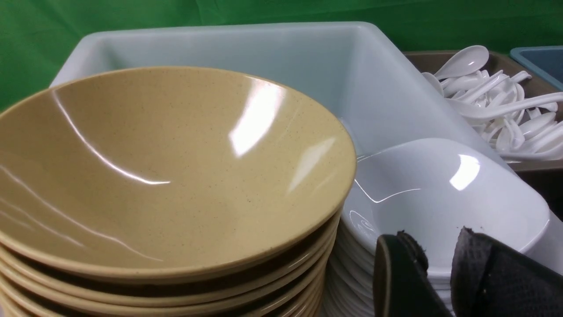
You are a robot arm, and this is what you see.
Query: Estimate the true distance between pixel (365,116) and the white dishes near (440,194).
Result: It's about 26.9 cm.
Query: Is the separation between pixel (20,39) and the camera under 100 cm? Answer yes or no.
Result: yes
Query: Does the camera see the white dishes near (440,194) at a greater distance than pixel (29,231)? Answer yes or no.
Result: yes
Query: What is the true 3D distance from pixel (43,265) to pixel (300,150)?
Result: Around 17.8 cm, point to point.
